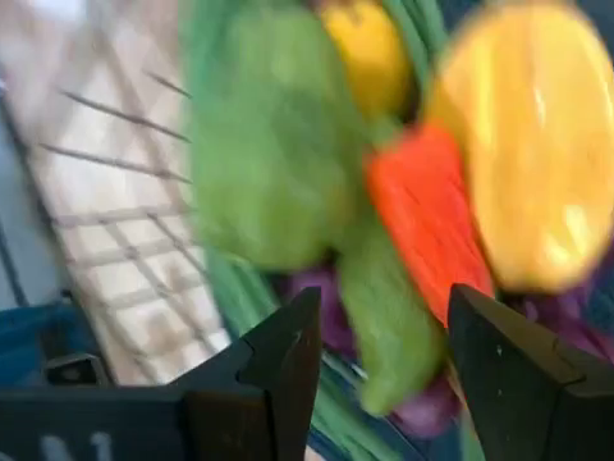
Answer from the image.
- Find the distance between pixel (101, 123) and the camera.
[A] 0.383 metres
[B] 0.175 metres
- A
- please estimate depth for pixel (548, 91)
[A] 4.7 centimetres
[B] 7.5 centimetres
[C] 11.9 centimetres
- C
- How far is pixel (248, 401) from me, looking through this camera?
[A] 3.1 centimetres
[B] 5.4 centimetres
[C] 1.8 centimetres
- B
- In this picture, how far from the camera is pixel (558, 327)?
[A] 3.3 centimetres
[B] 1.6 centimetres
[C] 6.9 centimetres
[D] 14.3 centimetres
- D
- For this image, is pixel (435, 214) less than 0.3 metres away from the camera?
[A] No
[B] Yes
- B
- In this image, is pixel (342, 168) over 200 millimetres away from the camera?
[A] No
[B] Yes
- A
